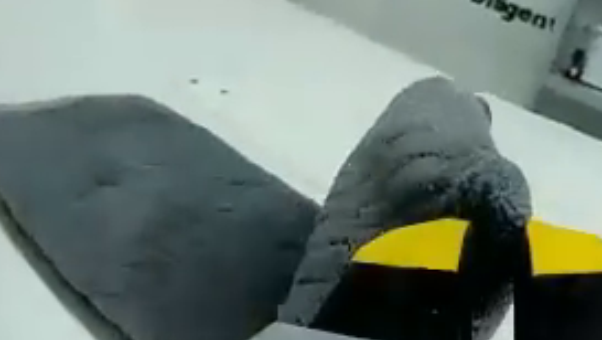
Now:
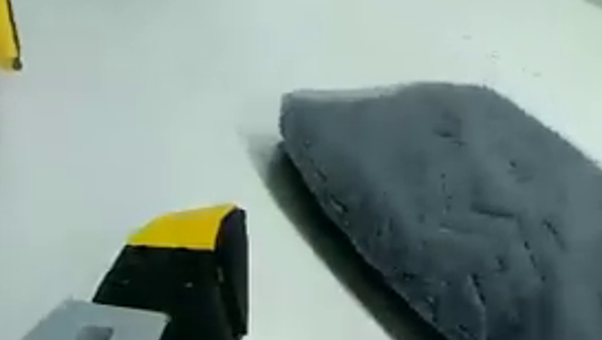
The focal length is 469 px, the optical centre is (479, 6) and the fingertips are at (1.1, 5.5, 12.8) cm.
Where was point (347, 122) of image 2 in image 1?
[21, 126]
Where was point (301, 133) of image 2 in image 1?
out of view
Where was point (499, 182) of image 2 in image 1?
[134, 167]
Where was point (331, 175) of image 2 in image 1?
[3, 157]
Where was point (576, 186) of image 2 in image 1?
[206, 170]
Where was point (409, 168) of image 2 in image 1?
[62, 160]
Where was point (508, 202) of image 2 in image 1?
[138, 182]
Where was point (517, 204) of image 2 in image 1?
[145, 184]
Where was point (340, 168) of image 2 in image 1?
[9, 153]
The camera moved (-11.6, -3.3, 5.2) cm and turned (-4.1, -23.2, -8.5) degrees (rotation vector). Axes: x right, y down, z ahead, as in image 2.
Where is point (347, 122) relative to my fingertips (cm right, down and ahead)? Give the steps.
Same point in image 1: (21, 126)
Lens distortion: too large to triangulate
Estimated depth ≈ 19.1 cm
Right of the camera ≈ -5.7 cm
Down from the camera ≈ 5.0 cm
Offset = (right, down, depth) - fingertips = (-5.7, 5.0, 19.1) - (1.1, 5.5, 12.8) = (-6.8, -0.5, 6.3) cm
Is that point where the fingertips would close? no
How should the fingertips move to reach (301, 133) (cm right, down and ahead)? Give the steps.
Same point in image 1: out of view, so can't triangulate
Estimated depth ≈ 17.4 cm
Right of the camera ≈ -7.2 cm
Down from the camera ≈ 5.1 cm
Offset = (right, down, depth) - fingertips = (-7.2, 5.1, 17.4) - (1.1, 5.5, 12.8) = (-8.3, -0.4, 4.6) cm
Is that point where the fingertips would close? no
